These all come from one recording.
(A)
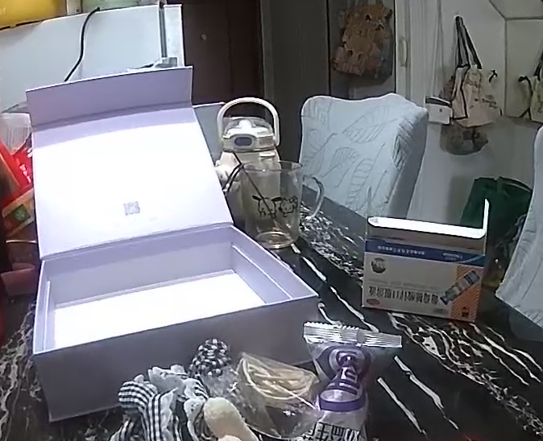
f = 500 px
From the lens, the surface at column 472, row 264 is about 44.3 centimeters away.
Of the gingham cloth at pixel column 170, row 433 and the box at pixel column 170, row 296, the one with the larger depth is the box.
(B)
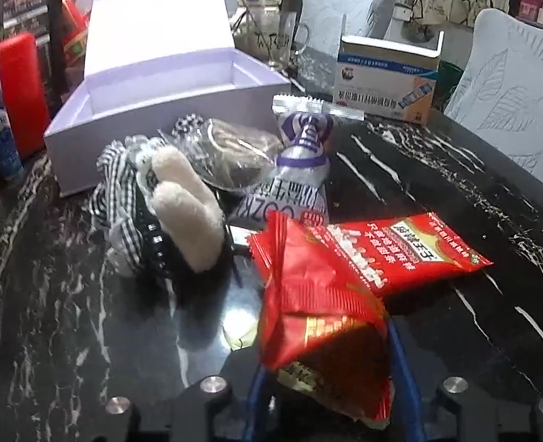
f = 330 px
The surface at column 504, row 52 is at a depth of 47.5 centimeters.
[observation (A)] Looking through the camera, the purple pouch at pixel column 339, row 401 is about 27.0 centimeters away.
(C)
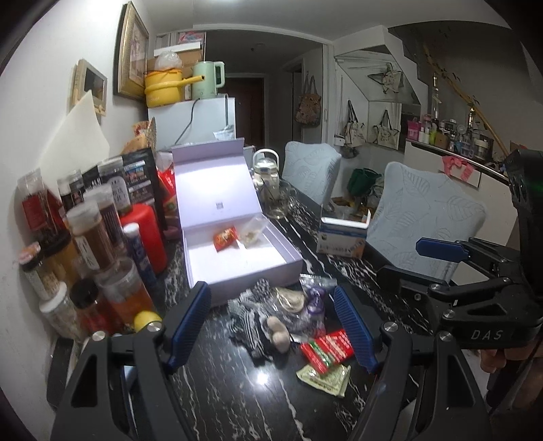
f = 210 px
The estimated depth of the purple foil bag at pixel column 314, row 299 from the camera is 31.7 centimeters.
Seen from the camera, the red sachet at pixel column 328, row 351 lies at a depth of 25.6 centimeters.
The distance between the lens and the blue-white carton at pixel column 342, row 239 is 47.3 centimeters.
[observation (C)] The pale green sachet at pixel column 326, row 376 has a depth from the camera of 23.2 centimeters.
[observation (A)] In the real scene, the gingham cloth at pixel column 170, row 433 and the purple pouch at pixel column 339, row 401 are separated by 10.0 centimeters, point to point.
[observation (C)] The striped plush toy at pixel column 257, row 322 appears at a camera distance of 27.6 centimeters.
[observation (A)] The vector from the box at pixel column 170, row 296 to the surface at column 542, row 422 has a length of 38.0 centimeters.
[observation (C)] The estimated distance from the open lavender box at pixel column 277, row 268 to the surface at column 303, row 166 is 71.5 centimeters.
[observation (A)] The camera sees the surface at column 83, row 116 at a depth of 63.6 centimeters.
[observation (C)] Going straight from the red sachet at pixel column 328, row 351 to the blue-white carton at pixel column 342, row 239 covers 28.0 centimeters.
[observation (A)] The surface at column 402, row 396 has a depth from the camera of 34.3 centimeters.
